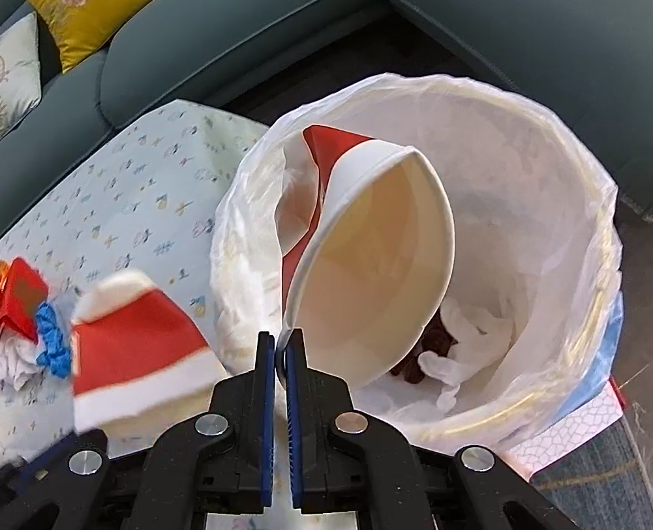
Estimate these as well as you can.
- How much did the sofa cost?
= Can't tell from the photo.
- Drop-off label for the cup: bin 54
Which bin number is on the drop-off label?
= Bin 54
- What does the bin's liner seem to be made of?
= It seems to be made of thin plastic.
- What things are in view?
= Paper cups, lined bin, crumpled tissue, patterned cloth, sofa, cushions, gripper
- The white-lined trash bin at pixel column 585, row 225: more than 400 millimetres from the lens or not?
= Nope
